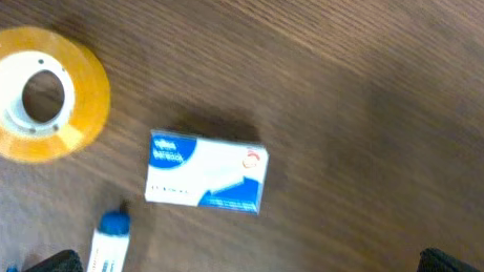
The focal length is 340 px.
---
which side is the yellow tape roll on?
left

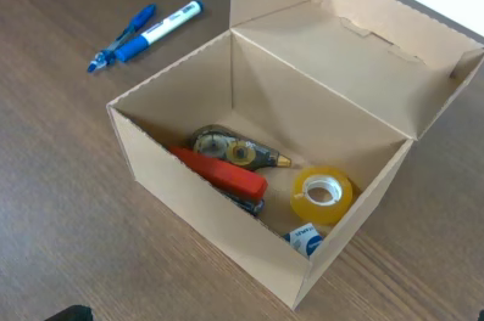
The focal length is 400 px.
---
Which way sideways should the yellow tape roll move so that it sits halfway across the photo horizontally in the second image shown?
left

